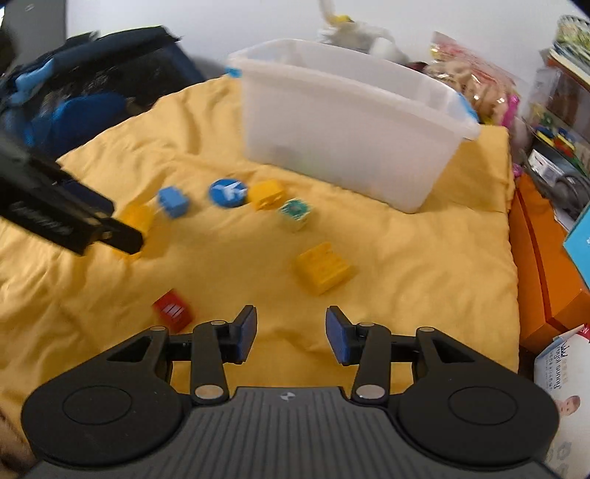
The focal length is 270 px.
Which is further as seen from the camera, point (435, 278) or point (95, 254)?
point (435, 278)

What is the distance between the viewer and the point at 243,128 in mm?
313

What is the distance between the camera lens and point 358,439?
0.041m

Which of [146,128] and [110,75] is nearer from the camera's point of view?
[146,128]

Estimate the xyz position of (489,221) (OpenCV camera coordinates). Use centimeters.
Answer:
(27.9, -3.8, 31.6)

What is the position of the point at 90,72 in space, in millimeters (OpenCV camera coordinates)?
(-420, -366, 361)

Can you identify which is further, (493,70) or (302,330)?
(493,70)

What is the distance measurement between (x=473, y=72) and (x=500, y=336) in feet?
1.748

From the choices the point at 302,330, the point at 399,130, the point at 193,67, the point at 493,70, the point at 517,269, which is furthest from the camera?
the point at 193,67

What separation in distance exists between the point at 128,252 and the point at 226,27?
38.49 inches

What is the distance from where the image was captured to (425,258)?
0.257 metres

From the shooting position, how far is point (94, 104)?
52.2 centimetres

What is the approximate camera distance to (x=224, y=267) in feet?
0.734

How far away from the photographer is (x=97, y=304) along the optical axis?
0.177 metres

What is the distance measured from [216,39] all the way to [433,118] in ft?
3.200

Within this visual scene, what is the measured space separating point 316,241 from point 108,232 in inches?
7.01

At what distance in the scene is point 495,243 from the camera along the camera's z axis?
11.39 inches

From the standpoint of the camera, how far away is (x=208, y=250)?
0.233 meters

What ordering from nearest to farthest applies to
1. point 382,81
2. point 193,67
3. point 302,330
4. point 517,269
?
point 302,330
point 517,269
point 382,81
point 193,67

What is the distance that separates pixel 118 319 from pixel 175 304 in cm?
5.3

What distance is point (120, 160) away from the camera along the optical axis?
0.974 feet

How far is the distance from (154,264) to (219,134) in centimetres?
24.0

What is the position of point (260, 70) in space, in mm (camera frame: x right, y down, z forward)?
(-31, -175, 229)
